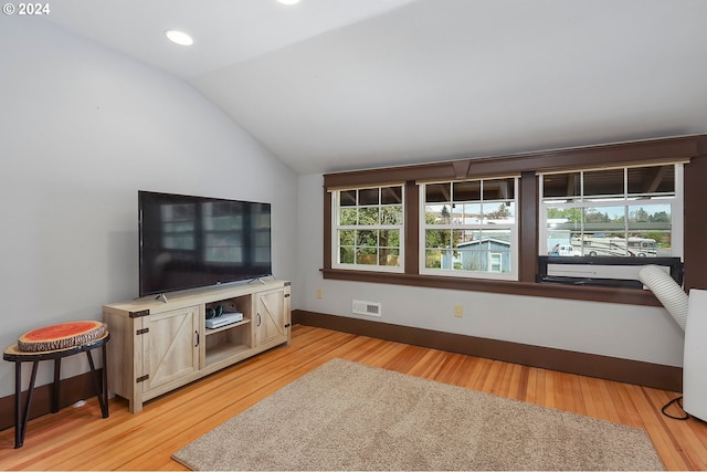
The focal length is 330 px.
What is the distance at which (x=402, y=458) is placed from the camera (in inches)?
72.0

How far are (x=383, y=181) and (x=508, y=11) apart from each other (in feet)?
7.13

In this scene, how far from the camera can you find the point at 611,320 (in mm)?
2854

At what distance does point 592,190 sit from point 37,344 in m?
4.32

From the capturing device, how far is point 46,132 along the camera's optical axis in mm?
2264

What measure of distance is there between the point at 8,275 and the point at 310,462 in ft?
7.38

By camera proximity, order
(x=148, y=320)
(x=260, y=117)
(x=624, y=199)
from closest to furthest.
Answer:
(x=148, y=320) → (x=624, y=199) → (x=260, y=117)

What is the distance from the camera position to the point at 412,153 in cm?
360

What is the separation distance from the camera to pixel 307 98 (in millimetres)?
3049

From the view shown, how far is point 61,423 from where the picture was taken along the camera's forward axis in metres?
2.16

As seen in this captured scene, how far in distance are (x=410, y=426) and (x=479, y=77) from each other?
255 centimetres

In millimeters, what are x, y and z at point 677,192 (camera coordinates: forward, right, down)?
(2691, 2684, -357)

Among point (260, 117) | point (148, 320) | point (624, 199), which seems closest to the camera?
point (148, 320)

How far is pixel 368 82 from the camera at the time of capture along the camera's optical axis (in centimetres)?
272

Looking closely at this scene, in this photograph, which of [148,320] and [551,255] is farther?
[551,255]

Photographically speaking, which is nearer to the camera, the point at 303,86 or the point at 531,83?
the point at 531,83

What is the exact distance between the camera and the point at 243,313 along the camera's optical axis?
3.28 meters

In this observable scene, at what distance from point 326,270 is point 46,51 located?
3203 millimetres

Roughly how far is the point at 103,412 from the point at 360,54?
3.12 m

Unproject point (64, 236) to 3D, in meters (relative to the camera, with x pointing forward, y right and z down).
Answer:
(2.35, -2.09, 0.00)

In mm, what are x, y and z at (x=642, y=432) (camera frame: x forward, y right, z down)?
(2076, 1844, 1255)

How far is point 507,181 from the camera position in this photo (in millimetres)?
3342
